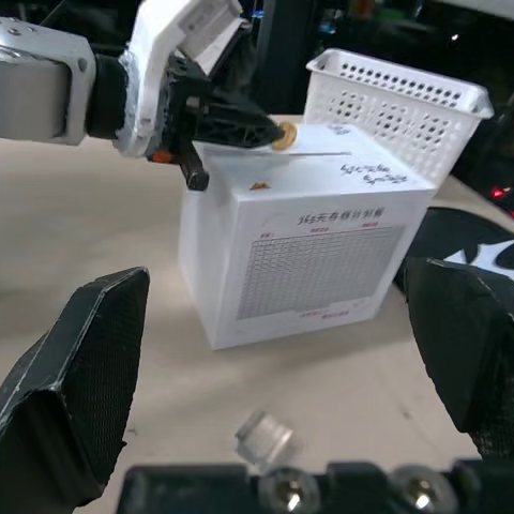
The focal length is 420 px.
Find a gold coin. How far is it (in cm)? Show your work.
Position in the image: (284, 144)
Edge pixels: (280, 150), (290, 123)
Span in pixels = √((290 − 280)² + (150 − 123)²) = 29 px
Actual span ≈ 2.1 cm
Distance from the camera = focal length × actual span / span in pixels = 420 × 2.1 / 29 = 30.4 cm
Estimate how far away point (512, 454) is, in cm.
6.5
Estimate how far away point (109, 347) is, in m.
0.076
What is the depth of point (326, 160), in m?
0.318
